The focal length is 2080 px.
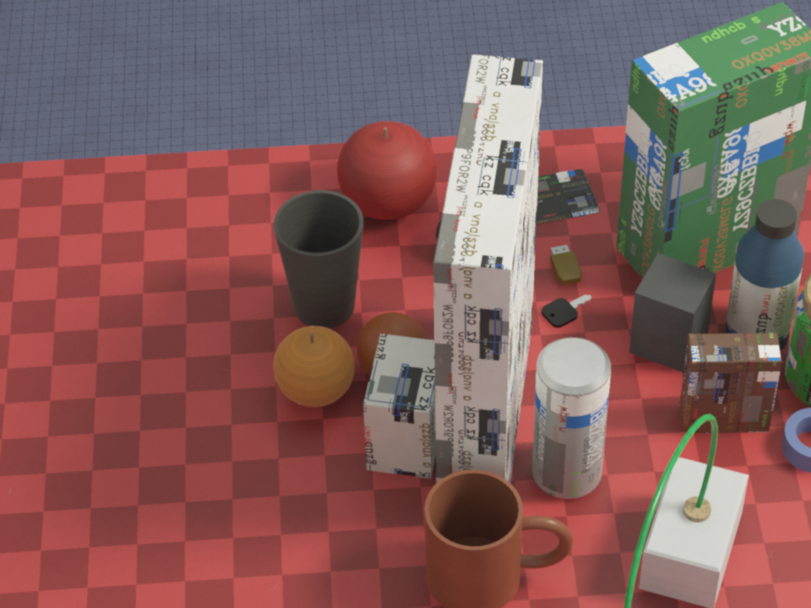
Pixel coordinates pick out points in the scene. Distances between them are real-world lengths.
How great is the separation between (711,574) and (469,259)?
12.22 inches

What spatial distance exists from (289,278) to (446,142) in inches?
9.80

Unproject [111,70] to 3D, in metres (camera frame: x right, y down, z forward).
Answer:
(-0.435, -0.345, 3.066)

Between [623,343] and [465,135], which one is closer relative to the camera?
[465,135]

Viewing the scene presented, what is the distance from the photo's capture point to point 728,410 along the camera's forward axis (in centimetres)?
158.7

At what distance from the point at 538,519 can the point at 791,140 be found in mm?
391

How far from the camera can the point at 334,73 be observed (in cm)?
305.3

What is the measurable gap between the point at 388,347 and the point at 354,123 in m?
1.45

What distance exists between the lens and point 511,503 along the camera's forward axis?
4.873 feet

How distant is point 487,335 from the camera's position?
138.7 centimetres

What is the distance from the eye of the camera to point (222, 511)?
156.9 centimetres

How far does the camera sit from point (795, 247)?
62.31 inches

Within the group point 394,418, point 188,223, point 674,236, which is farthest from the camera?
point 188,223

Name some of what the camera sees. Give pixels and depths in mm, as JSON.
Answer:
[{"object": "can", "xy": [570, 417], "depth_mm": 1490}, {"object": "plug", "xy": [565, 265], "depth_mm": 1716}]

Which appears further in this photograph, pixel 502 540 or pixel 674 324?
pixel 674 324

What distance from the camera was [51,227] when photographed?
69.55 inches

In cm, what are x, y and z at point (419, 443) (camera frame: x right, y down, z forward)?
(1.0, 10.5, 155.3)

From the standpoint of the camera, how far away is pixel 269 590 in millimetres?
1521
